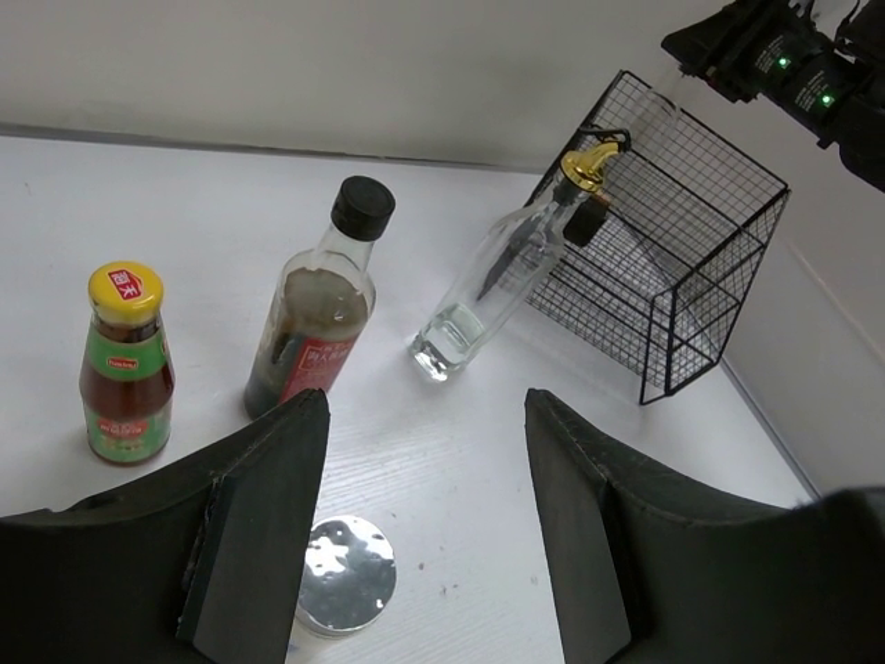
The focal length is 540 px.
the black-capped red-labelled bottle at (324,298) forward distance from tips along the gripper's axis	14.8 centimeters.
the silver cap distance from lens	27.1 centimeters.
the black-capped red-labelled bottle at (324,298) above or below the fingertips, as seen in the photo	Above.
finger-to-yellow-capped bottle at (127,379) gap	23.3 centimeters.
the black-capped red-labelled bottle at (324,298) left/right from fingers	Left 6.9 centimeters.
